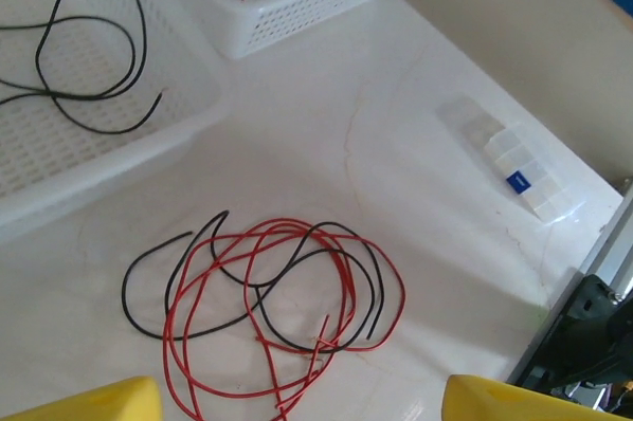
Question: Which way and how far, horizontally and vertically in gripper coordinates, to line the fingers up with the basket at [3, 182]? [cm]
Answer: Left: 25.3 cm / down: 3.4 cm

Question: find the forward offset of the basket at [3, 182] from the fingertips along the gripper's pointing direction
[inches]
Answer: Roughly 10.6 in

